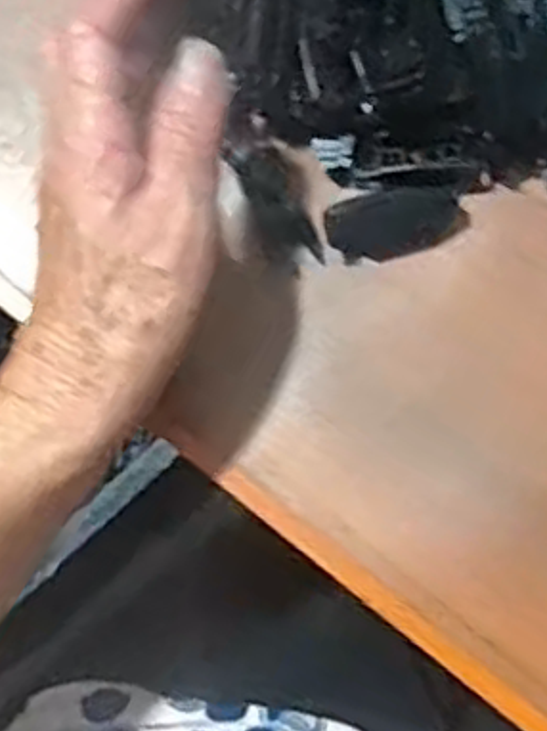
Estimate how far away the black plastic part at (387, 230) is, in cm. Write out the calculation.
Opposite edges: (325, 240), (461, 206)
Real span ≈ 5.1 cm
Span in the image = √((461 - 325)² + (240 - 206)²) = 140 px
Focal length ≈ 1080 px
Distance from the camera = focal length × real span / span in the image = 1080 × 5.1 / 140 = 39.3 cm
